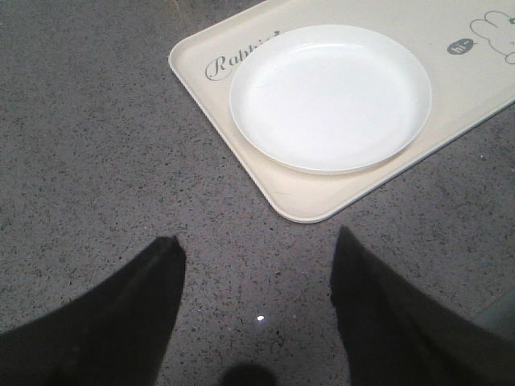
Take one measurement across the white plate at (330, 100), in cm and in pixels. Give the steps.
True size ≈ 18.2 cm
Opposite edges: (229, 99), (430, 99)
Apparent size = 430 - 229 = 201 px
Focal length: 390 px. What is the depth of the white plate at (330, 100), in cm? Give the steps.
Distance from the camera = focal length × true size / apparent size = 390 × 18.2 / 201 = 35.3 cm
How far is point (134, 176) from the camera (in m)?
0.363
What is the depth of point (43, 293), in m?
0.311
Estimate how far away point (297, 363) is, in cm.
26.4
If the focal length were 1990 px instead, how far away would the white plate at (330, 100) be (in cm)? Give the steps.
Distance from the camera = focal length × true size / apparent size = 1990 × 18.2 / 201 = 180.2 cm
